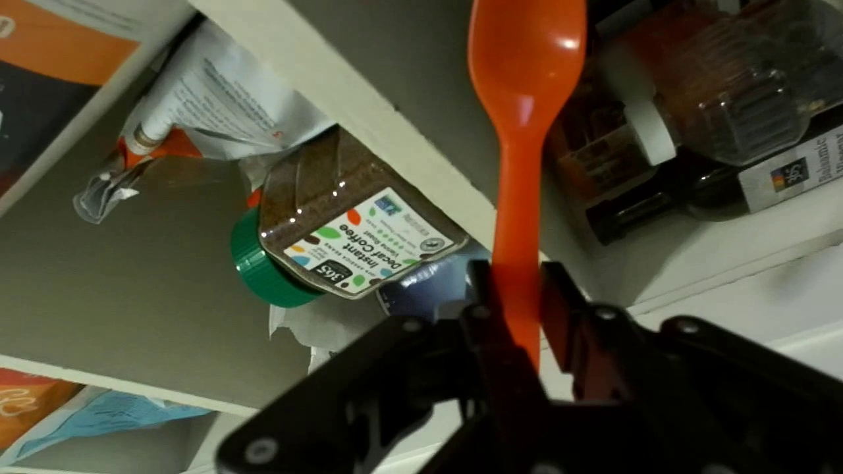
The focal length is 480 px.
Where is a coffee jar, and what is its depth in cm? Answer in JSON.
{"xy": [356, 230], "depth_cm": 23.4}
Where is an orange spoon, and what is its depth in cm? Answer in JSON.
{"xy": [527, 58], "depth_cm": 16.3}
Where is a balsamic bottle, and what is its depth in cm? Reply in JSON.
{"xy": [710, 187], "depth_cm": 31.3}
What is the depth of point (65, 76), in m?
0.183
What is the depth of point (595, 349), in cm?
11.4
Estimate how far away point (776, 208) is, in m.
0.317
